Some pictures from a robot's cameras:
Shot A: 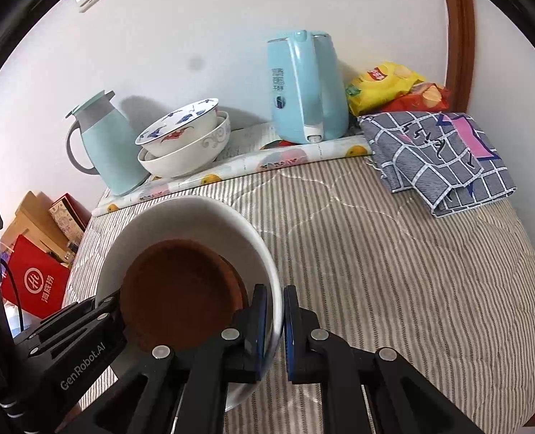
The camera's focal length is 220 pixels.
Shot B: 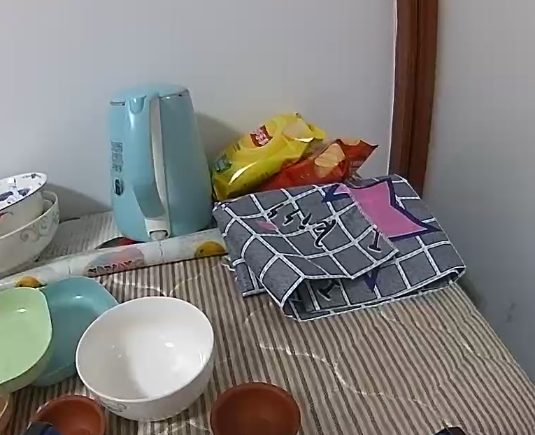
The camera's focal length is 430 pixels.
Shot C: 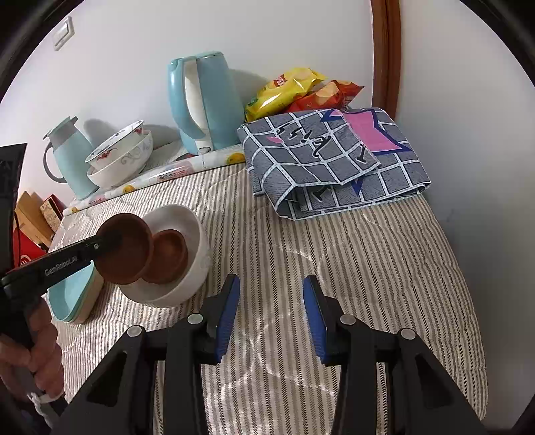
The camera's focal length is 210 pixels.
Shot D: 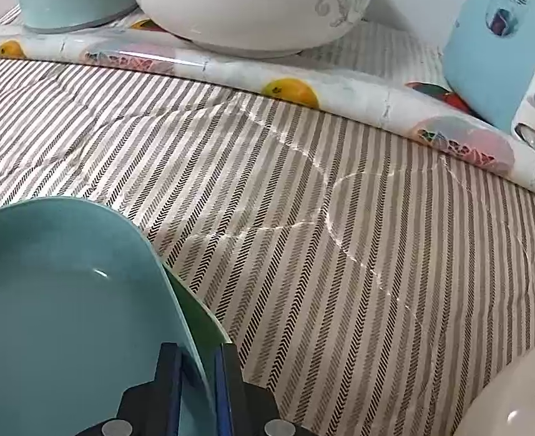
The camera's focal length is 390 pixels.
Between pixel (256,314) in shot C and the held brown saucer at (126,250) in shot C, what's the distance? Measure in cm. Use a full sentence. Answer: The direct distance between pixel (256,314) in shot C and the held brown saucer at (126,250) in shot C works out to 14.9 cm.
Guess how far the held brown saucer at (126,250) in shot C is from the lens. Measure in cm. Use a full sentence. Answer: The z-distance from the camera to the held brown saucer at (126,250) in shot C is 16.4 cm.
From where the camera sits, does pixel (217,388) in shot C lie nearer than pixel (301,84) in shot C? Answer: yes
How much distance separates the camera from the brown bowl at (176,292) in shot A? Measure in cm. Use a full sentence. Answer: The brown bowl at (176,292) in shot A sits 11.6 cm from the camera.
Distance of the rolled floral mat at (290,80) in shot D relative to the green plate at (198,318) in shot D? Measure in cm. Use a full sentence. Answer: From the green plate at (198,318) in shot D to the rolled floral mat at (290,80) in shot D it is 17.4 cm.
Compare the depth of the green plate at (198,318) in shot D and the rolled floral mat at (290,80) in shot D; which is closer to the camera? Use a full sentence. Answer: Weighing the green plate at (198,318) in shot D against the rolled floral mat at (290,80) in shot D for camera distance, the nearer is the green plate.
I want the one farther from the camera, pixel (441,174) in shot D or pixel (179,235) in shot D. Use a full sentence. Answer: Comparing pixel (179,235) in shot D and pixel (441,174) in shot D, the more distant object is pixel (441,174) in shot D.
